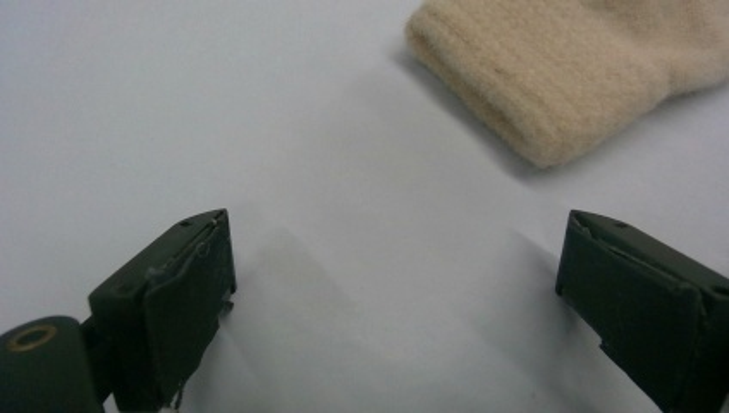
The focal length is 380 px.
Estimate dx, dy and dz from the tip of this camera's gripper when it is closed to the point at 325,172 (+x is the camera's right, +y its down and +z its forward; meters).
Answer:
(-0.021, -0.017, 0.006)

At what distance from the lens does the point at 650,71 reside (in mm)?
111

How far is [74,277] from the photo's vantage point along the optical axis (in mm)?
103

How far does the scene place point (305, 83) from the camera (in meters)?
0.14

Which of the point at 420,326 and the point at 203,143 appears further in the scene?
the point at 203,143

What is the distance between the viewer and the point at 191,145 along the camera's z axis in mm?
123

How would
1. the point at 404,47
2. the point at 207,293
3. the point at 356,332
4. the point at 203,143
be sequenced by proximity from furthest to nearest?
the point at 404,47, the point at 203,143, the point at 356,332, the point at 207,293

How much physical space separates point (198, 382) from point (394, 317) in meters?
0.05

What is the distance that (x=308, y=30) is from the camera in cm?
14.9

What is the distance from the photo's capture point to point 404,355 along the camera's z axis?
0.09 meters

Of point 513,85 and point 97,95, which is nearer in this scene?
point 513,85

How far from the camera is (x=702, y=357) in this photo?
0.183ft

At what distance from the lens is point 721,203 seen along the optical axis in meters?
0.12

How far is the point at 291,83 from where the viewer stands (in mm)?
136

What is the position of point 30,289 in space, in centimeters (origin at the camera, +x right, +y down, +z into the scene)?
(-9.1, 2.3, 10.1)

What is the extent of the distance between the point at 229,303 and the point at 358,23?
118 mm

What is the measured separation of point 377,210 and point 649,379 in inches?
2.85

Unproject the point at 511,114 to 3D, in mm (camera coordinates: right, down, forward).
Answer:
(44, -27, 110)

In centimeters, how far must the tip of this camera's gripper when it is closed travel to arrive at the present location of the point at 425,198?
1.4

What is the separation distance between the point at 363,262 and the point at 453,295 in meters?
0.03

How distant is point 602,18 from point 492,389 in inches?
4.78

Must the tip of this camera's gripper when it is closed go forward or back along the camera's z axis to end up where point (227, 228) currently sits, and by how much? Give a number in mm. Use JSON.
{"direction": "back", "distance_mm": 27}

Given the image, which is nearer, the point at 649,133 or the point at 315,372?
the point at 315,372

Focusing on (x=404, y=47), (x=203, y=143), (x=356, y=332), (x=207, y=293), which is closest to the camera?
(x=207, y=293)

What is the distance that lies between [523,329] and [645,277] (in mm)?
40

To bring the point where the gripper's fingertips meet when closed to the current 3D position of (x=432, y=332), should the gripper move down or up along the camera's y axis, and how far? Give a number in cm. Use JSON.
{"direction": "down", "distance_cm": 2.6}

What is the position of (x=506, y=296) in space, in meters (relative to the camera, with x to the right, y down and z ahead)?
(0.039, 0.025, 0.101)
